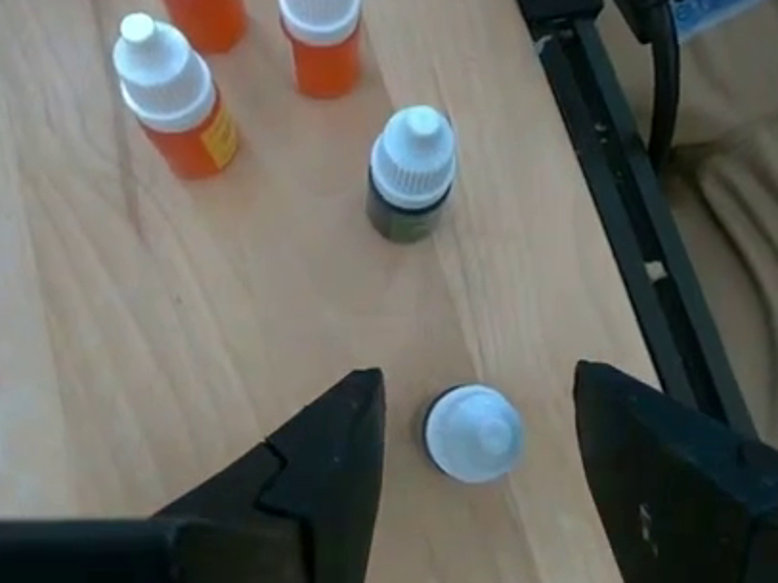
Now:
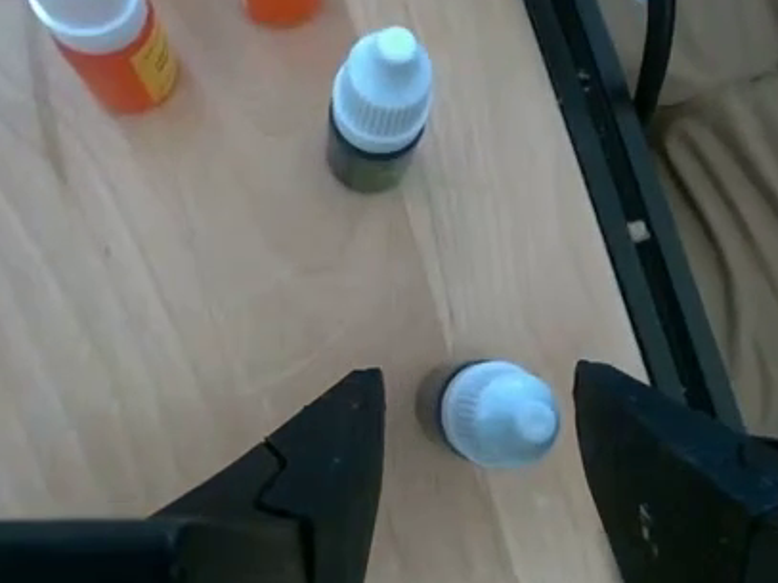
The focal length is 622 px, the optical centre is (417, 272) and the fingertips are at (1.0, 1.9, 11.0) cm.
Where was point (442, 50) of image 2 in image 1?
[468, 112]
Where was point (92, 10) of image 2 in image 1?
[172, 99]
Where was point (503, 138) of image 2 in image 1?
[526, 189]
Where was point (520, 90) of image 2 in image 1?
[541, 145]
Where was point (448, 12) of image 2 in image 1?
[473, 78]
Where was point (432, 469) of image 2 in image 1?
[468, 495]
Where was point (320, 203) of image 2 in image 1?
[362, 253]
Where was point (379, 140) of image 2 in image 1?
[412, 198]
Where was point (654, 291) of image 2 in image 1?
[673, 326]
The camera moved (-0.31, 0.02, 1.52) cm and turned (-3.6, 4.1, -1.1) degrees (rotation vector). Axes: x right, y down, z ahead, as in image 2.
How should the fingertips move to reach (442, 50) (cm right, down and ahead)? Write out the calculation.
In image 1: (468, 112)
Lens distortion: small
With the camera's turn undone = (468, 112) rotated by (3.6, -4.1, 1.1) degrees = (427, 71)
Disparity in y = 71 - 50 = 21 px
Pixels from centre = 71 - 272 = -201 px
Depth = (focal length * move down - pixels from centre * move ahead) / disparity = (622 * 0.02 - (-201) * 1.52) / 21 = (12.44 - (-305.52)) / 21 = 317.96 / 21 = 15.1 cm
Right of the camera = (x - centre x) * depth / focal length = (442 - 417) * 15.1 / 622 = 0.6 cm
Down from the camera = (y - centre y) * depth / focal length = (50 - 272) * 15.1 / 622 = -5.4 cm
Offset = (right, down, depth) - fingertips = (0.6, -5.4, 15.1) - (1.0, 1.9, 11.0) = (-0.4, -7.3, 4.1) cm
Between the fingers? no
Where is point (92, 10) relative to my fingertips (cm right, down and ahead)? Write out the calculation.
In image 1: (172, 99)
Lens distortion: small
With the camera's turn undone = (172, 99) rotated by (3.6, -4.1, 1.1) degrees = (117, 44)
Disparity in y = 44 - 10 = 34 px
Pixels from centre = 44 - 272 = -228 px
Depth = (focal length * move down - pixels from centre * move ahead) / disparity = (622 * 0.02 - (-228) * 1.52) / 34 = (12.44 - (-346.56)) / 34 = 359 / 34 = 10.6 cm
Right of the camera = (x - centre x) * depth / focal length = (92 - 417) * 10.6 / 622 = -5.5 cm
Down from the camera = (y - centre y) * depth / focal length = (10 - 272) * 10.6 / 622 = -4.5 cm
Offset = (right, down, depth) - fingertips = (-5.5, -4.5, 10.6) - (1.0, 1.9, 11.0) = (-6.5, -6.4, -0.4) cm
Between the fingers? no
